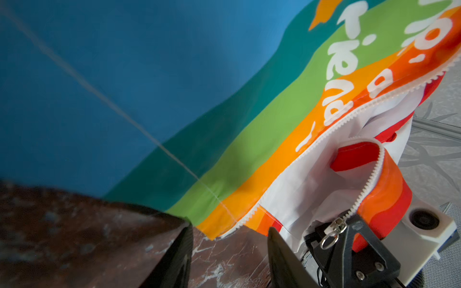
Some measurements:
> how far forward along the tool axis is the slider near (x=338, y=222) relative to the finger tips
Roughly is fine.
approx. 4 cm
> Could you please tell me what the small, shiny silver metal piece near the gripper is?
It is a zipper slider.
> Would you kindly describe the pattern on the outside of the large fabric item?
It has wide bands of different colours with rounded lettering printed on it.
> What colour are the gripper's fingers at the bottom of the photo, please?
Black
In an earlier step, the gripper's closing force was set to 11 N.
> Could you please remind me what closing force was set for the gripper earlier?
11 N
> can u tell if the slider near (x=338, y=222) is left or right of gripper
right
